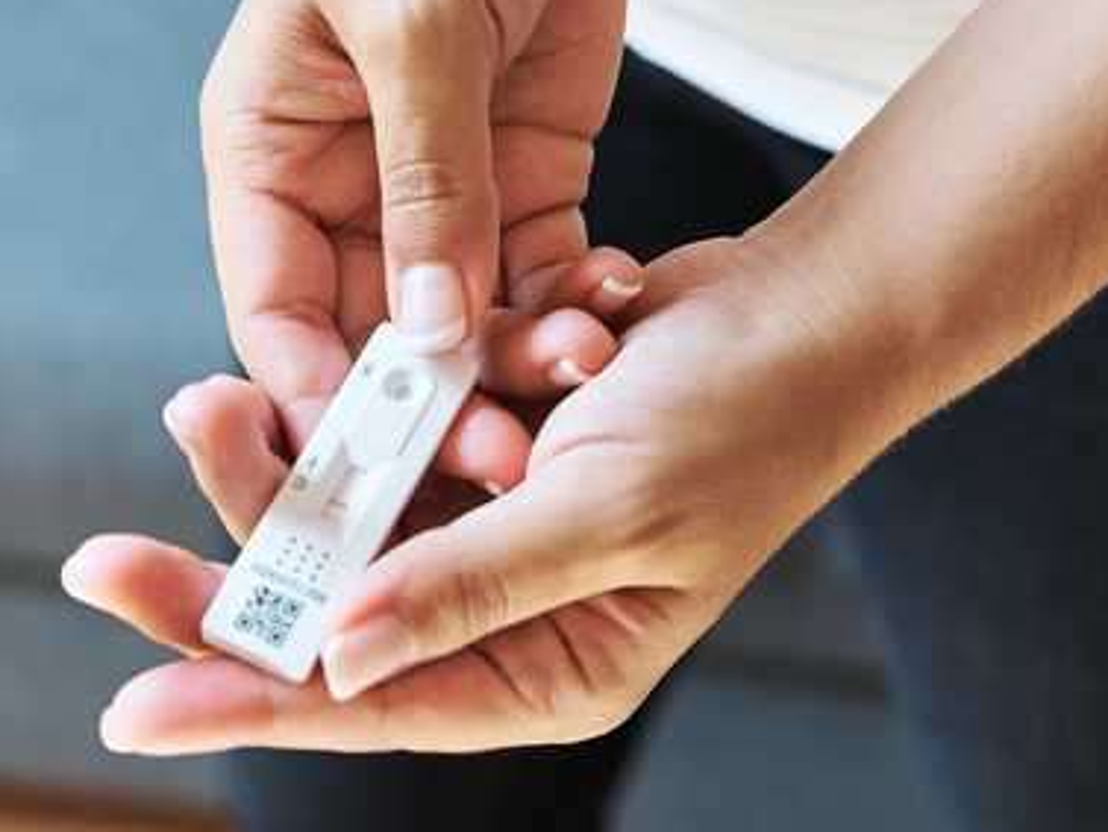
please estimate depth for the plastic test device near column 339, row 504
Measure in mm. 505 mm
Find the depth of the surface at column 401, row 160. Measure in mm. 497 mm
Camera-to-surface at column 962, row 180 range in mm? 484 mm
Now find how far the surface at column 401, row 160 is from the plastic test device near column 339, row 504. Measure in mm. 57 mm
